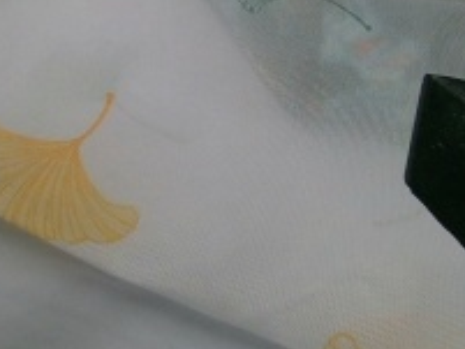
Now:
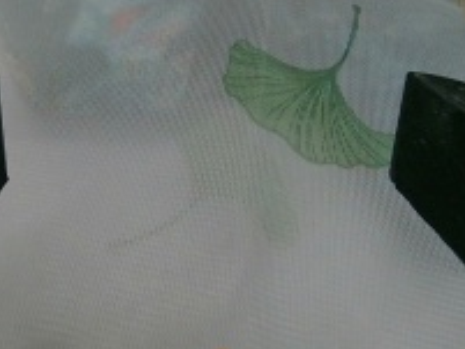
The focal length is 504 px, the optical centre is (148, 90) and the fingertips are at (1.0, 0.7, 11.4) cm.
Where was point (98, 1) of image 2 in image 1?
[339, 30]
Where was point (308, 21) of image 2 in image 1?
out of view
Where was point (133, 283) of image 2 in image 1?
[396, 256]
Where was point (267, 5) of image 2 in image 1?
out of view
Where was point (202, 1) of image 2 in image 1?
[430, 39]
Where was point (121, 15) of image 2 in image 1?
[361, 43]
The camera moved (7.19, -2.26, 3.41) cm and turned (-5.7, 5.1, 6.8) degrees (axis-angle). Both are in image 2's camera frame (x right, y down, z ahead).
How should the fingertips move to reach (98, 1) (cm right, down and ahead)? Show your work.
Same point in image 1: (339, 30)
Lens distortion: small
With the camera's turn undone = (339, 30) rotated by (5.7, -5.1, -6.8) degrees = (281, -39)
Disparity in x = 281 - 98 = 183 px
Pixels from centre = 281 - 148 = 133 px
Depth = (focal length * move right - pixels from centre * move ahead) / disparity = (504 * 7.19 - 133 * 3.41) / 183 = (3623.76 - 453.53) / 183 = 3170.23 / 183 = 17.3 cm
Right of the camera = (x - centre x) * depth / focal length = (98 - 148) * 17.3 / 504 = -1.7 cm
Down from the camera = (y - centre y) * depth / focal length = (1 - 90) * 17.3 / 504 = -3.1 cm
Offset = (right, down, depth) - fingertips = (-1.7, -3.1, 17.3) - (1.0, 0.7, 11.4) = (-2.7, -3.8, 5.9) cm
Between the fingers? no
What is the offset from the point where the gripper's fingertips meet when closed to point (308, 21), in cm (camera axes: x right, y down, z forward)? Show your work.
Same point in image 1: out of view, so can't triangulate
Depth by eye: about 16.9 cm
Right of the camera = (x - centre x) * depth / focal length = (308 - 148) * 16.9 / 504 = 5.4 cm
Down from the camera = (y - centre y) * depth / focal length = (21 - 90) * 16.9 / 504 = -2.3 cm
Offset = (right, down, depth) - fingertips = (5.4, -2.3, 16.9) - (1.0, 0.7, 11.4) = (4.4, -3.0, 5.5) cm
Between the fingers? no
